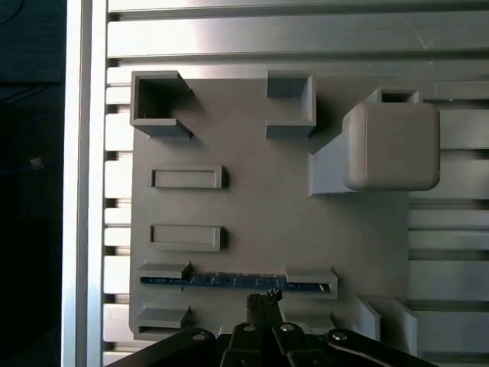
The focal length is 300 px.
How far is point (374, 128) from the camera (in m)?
0.098
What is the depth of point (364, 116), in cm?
9.9
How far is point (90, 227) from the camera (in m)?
0.250
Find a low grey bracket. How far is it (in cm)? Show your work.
Pixel: (202, 238)
Edge pixels: (150, 237), (220, 239)
Size in the image = √((220 − 150)² + (239 − 237)²) = 70 px
Actual size ≈ 5.4 cm
Distance = focal length × actual size / size in the image = 300 × 5.4 / 70 = 23.1 cm
